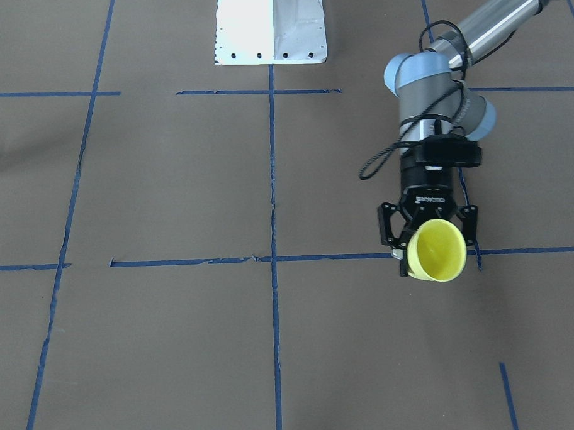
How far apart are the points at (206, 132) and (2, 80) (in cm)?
48.2
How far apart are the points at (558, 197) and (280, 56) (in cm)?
68.6
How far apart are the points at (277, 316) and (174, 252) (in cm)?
23.1
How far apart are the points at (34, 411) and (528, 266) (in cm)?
91.8
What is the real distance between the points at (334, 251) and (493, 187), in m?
0.373
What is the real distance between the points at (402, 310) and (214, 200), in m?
0.426
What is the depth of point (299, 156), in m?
0.929
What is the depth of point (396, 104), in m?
1.000
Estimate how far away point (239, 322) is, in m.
0.782
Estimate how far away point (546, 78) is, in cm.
105.8
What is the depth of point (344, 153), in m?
0.935
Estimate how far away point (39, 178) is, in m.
0.883
